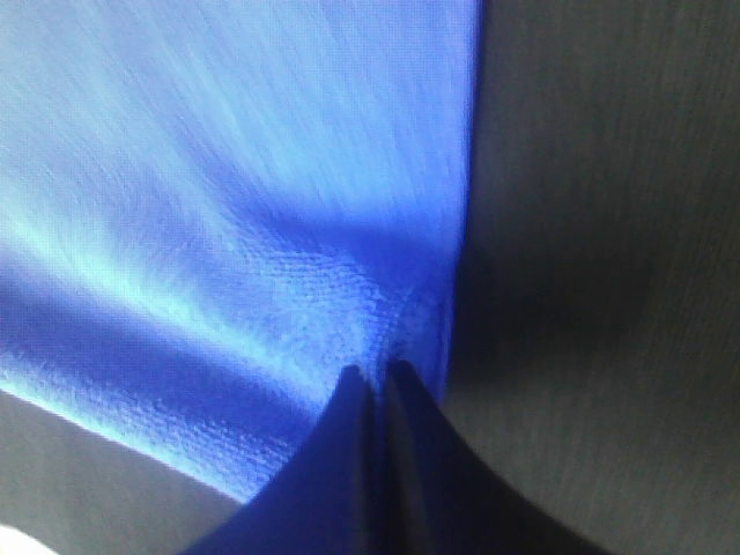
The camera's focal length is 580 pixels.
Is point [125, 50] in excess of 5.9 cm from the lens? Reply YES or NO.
YES.
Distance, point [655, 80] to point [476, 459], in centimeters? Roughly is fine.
7
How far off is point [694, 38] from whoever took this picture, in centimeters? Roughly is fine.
10
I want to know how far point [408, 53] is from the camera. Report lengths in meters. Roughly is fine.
0.12
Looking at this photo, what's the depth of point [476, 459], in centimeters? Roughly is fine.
8
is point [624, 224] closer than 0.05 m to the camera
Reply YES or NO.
NO.
